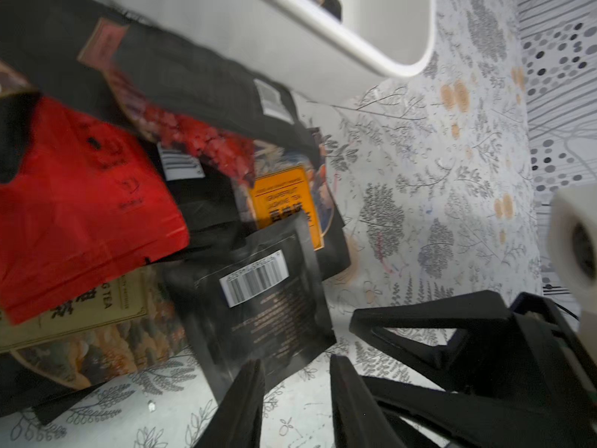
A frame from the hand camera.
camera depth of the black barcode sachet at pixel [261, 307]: 14cm
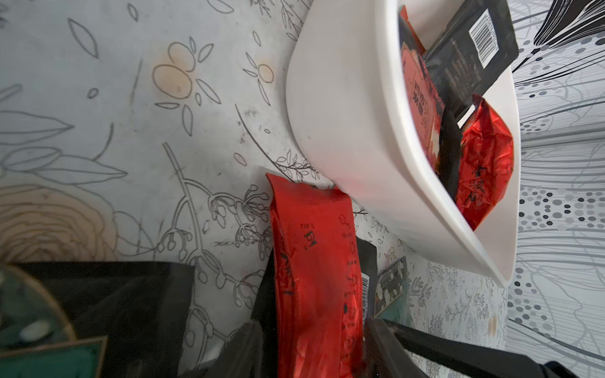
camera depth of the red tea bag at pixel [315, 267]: 10cm
